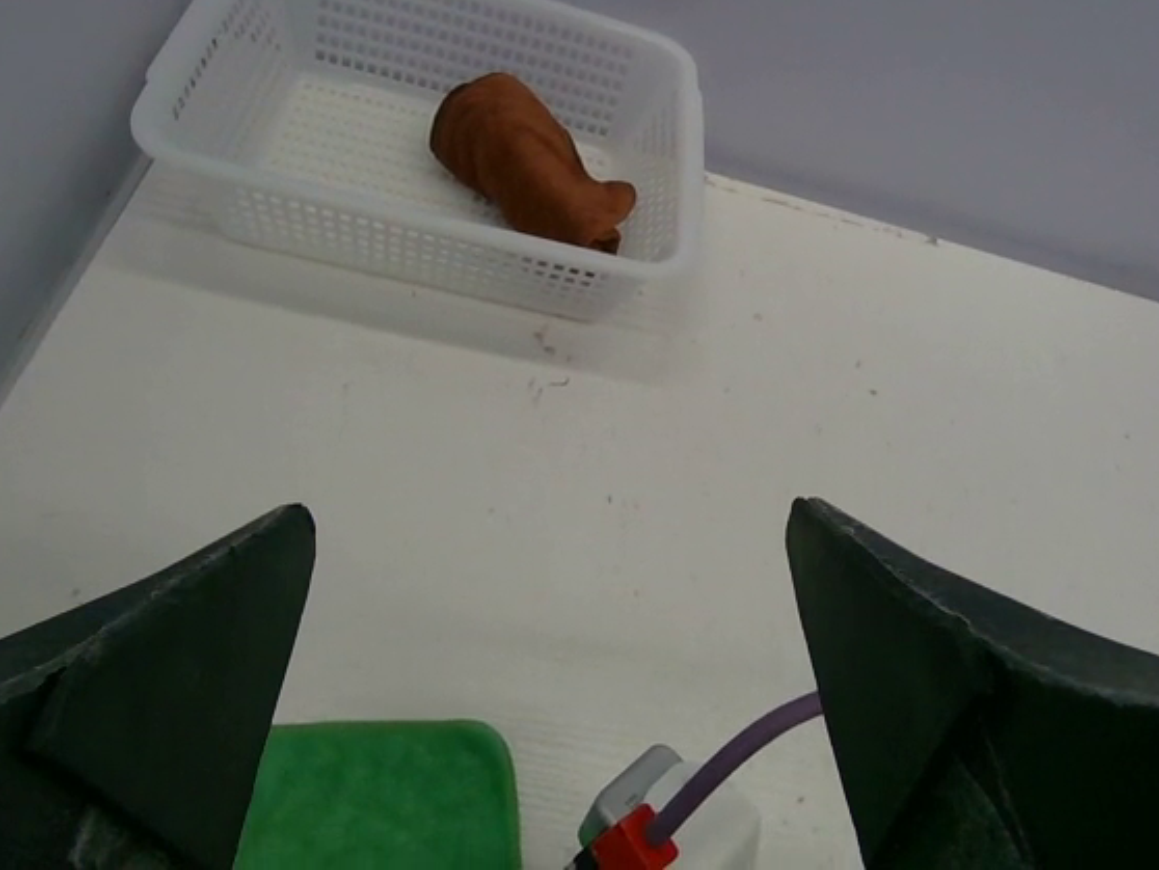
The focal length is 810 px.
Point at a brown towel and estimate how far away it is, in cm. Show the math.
Location: (497, 138)
Endpoints: (449, 92), (615, 249)
Size in pixels = √((615 − 449)² + (249 − 92)²) = 228 px
Actual size ≈ 17.0 cm
Distance from the camera = focal length × actual size ÷ size in pixels = 810 × 17.0 ÷ 228 = 60.4 cm
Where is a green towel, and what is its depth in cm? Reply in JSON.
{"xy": [391, 796], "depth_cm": 39.4}
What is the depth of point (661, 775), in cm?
27.5
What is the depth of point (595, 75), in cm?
66.4
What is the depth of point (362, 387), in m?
0.520
